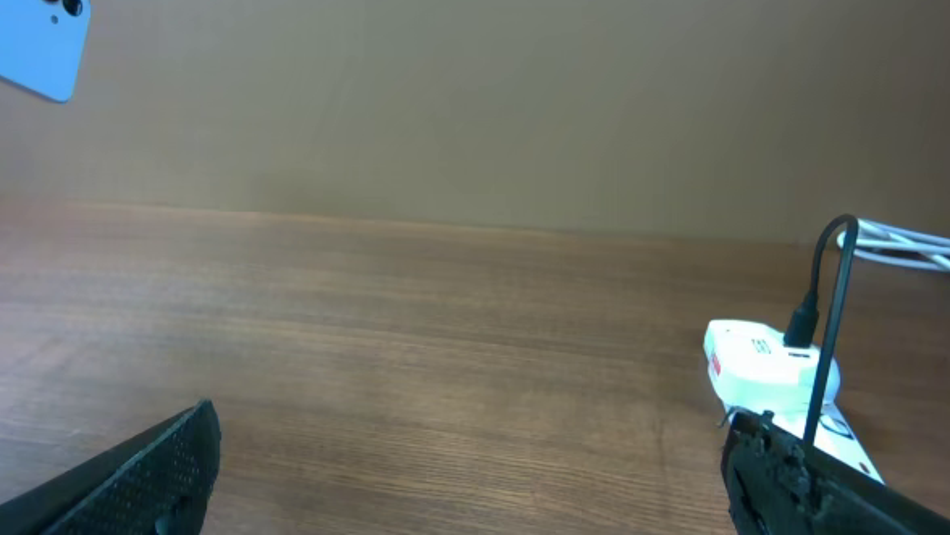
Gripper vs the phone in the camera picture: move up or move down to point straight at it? It has to go up to point at the phone.
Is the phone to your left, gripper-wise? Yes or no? yes
